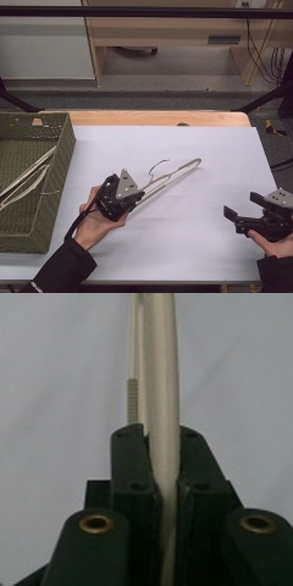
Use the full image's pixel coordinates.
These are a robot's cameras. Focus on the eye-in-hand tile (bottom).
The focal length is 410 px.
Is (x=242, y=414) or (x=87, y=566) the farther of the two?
(x=242, y=414)

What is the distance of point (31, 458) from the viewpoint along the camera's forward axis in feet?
0.75

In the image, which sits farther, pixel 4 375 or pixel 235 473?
pixel 4 375

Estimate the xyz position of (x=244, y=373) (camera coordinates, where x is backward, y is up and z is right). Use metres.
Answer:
(-0.245, 0.039, 0.057)

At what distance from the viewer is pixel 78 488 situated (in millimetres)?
216

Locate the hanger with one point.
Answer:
(163, 386)

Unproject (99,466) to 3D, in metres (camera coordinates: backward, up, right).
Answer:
(-0.223, -0.014, -0.026)

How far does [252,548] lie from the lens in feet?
0.22

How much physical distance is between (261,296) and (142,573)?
24.5 cm

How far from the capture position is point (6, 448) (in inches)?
9.25

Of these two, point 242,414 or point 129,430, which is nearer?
point 129,430

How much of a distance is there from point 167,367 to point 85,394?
0.17m

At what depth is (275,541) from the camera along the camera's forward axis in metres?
0.07

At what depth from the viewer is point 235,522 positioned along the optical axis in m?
0.07

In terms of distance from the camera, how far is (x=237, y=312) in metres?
0.27

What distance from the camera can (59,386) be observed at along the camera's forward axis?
0.840 ft

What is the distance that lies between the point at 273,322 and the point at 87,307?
0.13 metres
